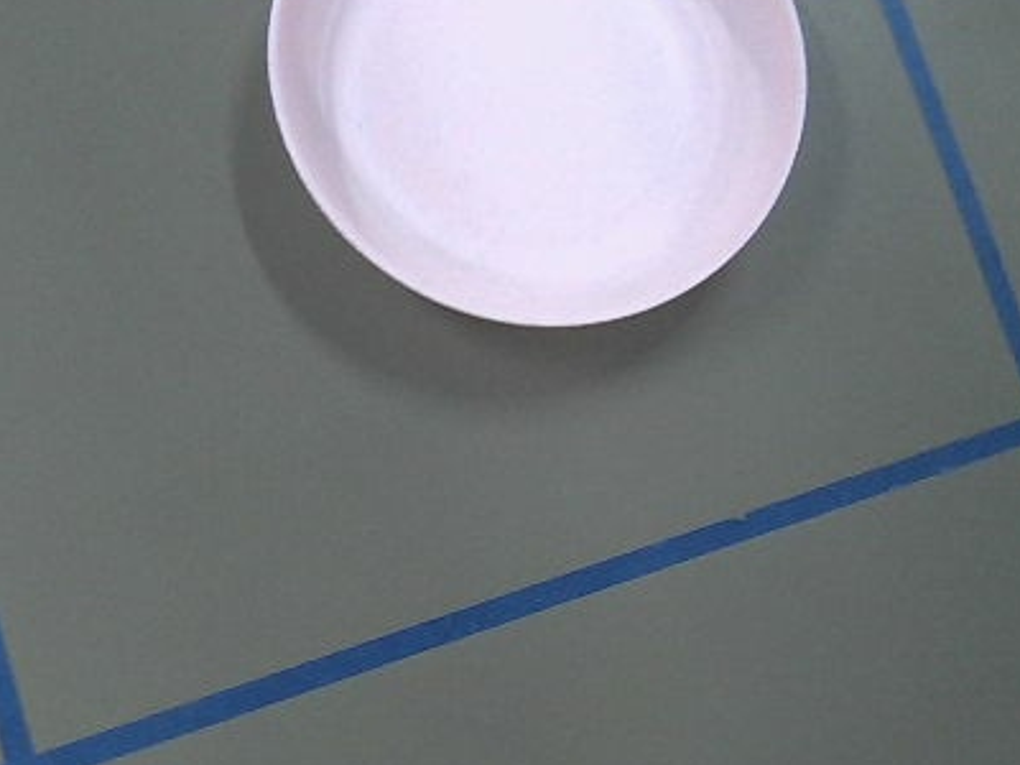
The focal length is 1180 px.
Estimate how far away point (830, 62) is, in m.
0.480
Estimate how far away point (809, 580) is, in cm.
44.9
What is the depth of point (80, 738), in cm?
40.8
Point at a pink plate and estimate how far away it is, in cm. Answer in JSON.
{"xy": [539, 85], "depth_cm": 45.6}
